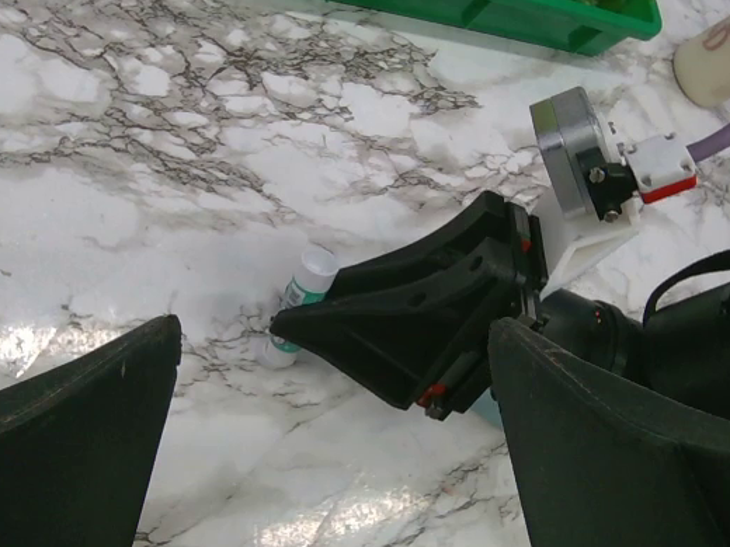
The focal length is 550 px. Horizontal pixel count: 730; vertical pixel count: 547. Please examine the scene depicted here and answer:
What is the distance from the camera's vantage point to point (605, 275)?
473mm

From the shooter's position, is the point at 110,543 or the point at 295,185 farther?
the point at 295,185

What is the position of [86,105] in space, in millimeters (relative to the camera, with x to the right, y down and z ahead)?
(-161, -97, 310)

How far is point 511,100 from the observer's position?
1.535 ft

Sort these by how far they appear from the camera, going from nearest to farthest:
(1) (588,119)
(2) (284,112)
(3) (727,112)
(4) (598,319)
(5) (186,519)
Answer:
(1) (588,119)
(4) (598,319)
(5) (186,519)
(2) (284,112)
(3) (727,112)

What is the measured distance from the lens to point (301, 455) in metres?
0.32

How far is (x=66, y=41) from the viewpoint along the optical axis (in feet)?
1.02

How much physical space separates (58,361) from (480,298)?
21.4 centimetres

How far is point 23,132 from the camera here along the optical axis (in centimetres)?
29.2

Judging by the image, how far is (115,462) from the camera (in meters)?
0.11

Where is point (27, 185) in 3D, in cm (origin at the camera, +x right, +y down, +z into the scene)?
(-18.1, -4.7, 28.8)

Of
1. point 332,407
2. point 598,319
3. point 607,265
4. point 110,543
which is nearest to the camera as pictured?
point 110,543

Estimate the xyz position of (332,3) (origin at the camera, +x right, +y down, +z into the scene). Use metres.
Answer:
(-0.025, -0.203, 0.405)

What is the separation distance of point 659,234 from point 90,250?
48.2cm

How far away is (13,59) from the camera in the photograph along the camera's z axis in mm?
297

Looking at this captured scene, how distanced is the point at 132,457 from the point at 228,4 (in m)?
0.34

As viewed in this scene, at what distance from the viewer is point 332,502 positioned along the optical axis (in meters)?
0.33

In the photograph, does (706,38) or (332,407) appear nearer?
(332,407)

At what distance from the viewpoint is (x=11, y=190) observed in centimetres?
28.4

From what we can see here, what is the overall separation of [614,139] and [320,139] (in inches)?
8.41

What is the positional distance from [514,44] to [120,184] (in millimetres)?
360

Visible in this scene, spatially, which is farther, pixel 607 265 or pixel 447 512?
pixel 607 265

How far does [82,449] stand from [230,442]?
0.22 meters
